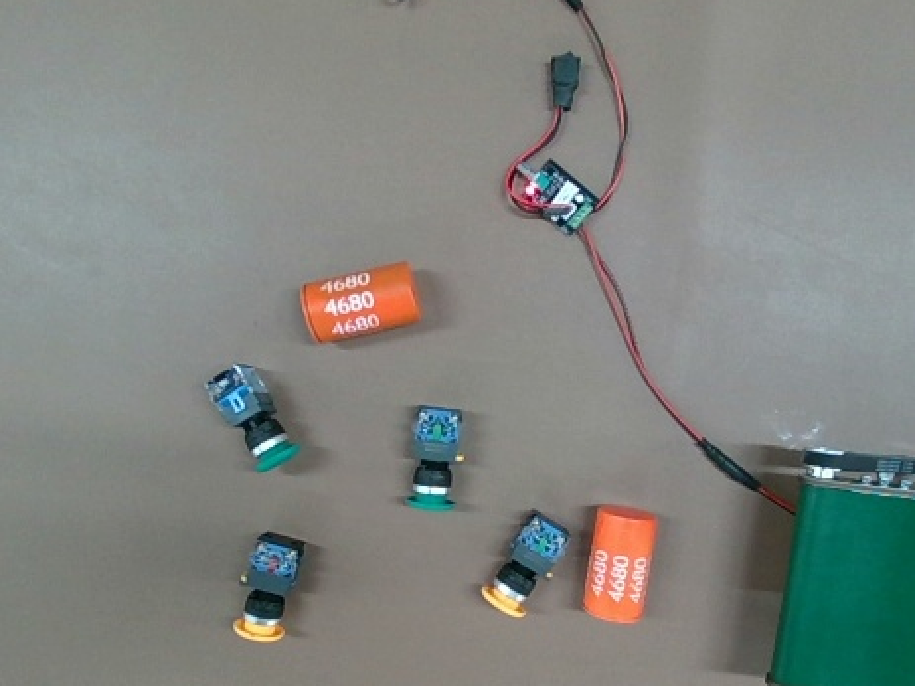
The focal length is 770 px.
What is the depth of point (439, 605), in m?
0.622
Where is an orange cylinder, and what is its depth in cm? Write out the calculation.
Location: (374, 299)
Edges: (304, 315), (416, 290)
Size in pixels = √((416 − 304)² + (315 − 290)²) = 115 px
Physical size ≈ 8.3 cm
Depth = focal length × physical size / size in pixels = 770 × 8.3 / 115 = 55.6 cm
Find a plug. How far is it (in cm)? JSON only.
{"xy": [566, 66], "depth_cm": 55.8}
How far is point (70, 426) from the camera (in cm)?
59.8
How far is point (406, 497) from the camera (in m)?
0.612
